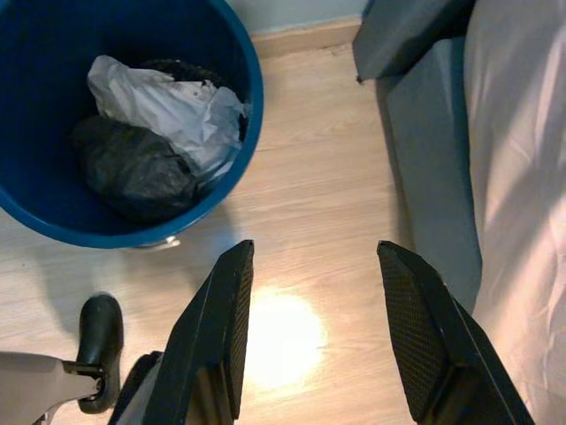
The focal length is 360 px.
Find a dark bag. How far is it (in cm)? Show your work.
Pixel: (133, 169)
Edges: (103, 200), (162, 136)
Size in the image = √((162 − 103)² + (200 − 136)²) = 87 px
Physical size ≈ 12.3 cm
Depth = focal length × physical size / size in the image = 360 × 12.3 / 87 = 50.9 cm
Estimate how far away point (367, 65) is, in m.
0.610
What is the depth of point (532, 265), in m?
0.287
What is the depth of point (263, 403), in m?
0.611
